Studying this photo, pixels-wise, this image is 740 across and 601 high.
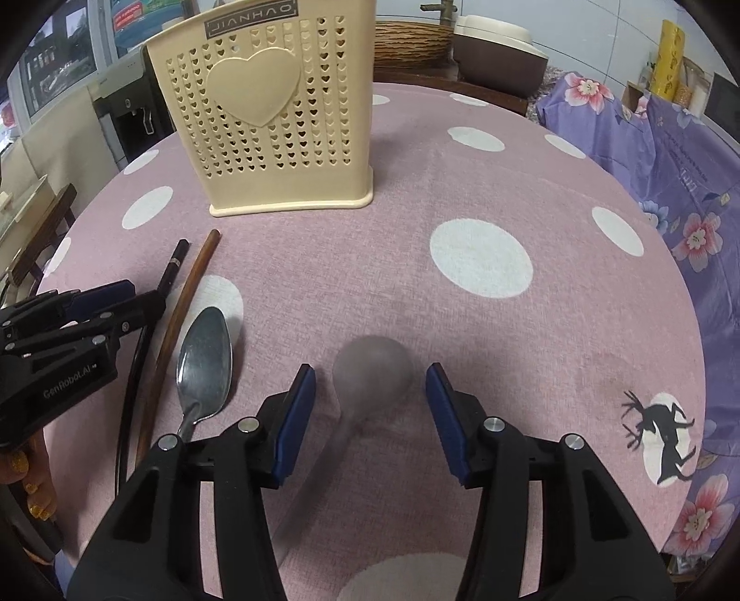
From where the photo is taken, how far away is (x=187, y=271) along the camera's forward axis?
16.5 centimetres

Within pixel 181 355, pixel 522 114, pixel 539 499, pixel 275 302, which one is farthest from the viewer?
pixel 522 114

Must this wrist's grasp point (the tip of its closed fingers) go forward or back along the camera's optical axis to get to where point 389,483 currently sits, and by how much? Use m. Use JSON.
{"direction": "back", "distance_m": 0.030}

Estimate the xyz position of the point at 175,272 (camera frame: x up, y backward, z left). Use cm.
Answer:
(1.8, -16.2, 13.5)

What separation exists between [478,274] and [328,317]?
0.299 feet

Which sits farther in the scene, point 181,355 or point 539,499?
point 181,355

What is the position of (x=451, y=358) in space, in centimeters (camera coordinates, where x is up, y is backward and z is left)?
(-2.9, -13.2, -3.9)

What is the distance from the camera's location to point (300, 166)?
16.8 cm

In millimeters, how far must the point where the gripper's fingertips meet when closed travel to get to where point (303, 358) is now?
35

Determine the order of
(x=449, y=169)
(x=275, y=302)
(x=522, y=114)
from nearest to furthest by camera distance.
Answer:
(x=275, y=302) < (x=449, y=169) < (x=522, y=114)

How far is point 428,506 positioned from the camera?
0.093m

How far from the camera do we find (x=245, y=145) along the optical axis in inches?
5.93

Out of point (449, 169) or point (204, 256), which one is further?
point (449, 169)

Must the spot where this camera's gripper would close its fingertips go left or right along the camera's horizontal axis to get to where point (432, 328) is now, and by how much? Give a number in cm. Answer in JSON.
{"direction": "right", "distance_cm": 3.0}

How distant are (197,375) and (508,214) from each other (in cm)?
22.9

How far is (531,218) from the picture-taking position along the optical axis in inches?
7.68

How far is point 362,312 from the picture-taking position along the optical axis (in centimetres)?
14.7

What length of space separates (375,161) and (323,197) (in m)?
0.080

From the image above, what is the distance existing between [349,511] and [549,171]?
34.7 centimetres

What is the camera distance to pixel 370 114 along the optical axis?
14.4 cm

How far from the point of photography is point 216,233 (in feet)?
0.582

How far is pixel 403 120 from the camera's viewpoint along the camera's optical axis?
0.303 metres

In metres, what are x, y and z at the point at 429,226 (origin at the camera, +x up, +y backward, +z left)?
(0.049, -0.185, -0.040)

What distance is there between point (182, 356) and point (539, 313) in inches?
7.70

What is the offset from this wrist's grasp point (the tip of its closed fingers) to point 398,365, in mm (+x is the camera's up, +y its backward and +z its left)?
(5, -1, -12)

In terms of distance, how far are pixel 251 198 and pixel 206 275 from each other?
0.067 m

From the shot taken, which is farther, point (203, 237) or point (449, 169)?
point (449, 169)
